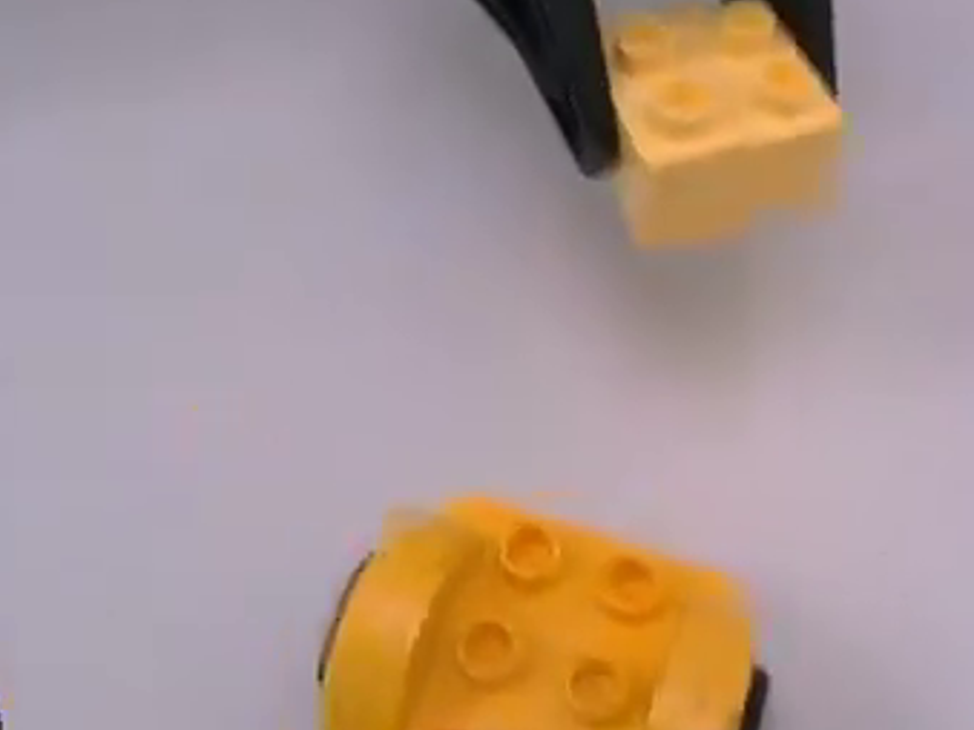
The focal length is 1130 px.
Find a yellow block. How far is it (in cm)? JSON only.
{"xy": [728, 119], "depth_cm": 17.0}
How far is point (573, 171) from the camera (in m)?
0.255
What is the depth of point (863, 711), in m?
0.174
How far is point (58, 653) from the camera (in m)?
0.186
